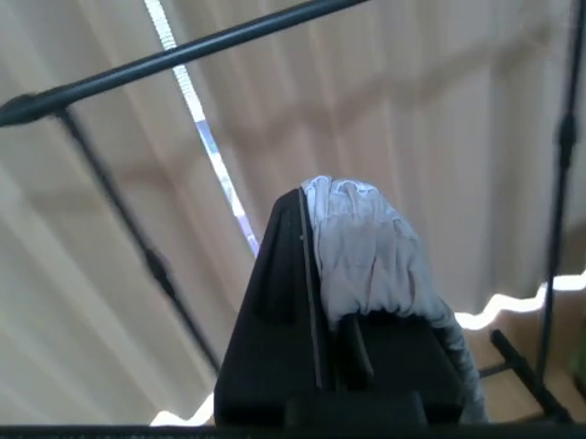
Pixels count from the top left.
Operator: How far from the camera would you say point 274,59 is?
A) 74 centimeters B) 46 centimeters
Robot: A
Operator: Checking: how far is point 540,50 from my camera right now?
A) 261 centimeters B) 48 centimeters C) 148 centimeters D) 84 centimeters
Robot: D
Operator: Let me know the depth of point 383,124.
A) 85 centimeters B) 39 centimeters
Robot: A
